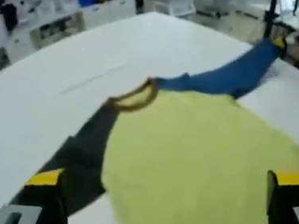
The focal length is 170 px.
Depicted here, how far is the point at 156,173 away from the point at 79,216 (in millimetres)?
159

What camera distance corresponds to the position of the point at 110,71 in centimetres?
53.3

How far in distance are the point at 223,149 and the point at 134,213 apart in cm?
19.5

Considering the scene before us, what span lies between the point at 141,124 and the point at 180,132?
83 millimetres

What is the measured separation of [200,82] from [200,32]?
432 mm

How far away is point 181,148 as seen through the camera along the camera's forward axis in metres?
0.309

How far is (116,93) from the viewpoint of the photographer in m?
0.447

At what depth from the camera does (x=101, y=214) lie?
236 millimetres

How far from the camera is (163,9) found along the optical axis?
1936 mm

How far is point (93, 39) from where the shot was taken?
78.1cm

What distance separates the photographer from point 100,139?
1.115 feet

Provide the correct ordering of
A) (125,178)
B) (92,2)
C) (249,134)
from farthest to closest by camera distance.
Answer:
(92,2) > (249,134) > (125,178)

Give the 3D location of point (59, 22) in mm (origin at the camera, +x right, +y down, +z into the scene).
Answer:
(-2477, -2317, 3616)

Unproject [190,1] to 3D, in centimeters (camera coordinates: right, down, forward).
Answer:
(55.7, -159.6, 202.0)

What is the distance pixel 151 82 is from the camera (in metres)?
0.448

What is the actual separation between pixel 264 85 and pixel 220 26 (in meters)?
3.191

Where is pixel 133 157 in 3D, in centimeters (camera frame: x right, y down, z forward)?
(-3.0, 8.5, 30.4)

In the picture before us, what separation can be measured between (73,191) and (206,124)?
295mm

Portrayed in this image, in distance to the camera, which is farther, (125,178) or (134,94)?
(134,94)

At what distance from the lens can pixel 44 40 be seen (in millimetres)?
3518

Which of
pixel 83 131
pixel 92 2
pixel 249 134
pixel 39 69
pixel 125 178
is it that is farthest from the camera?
pixel 92 2

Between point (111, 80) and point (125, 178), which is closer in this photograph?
point (125, 178)

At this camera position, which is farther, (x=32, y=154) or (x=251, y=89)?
(x=251, y=89)
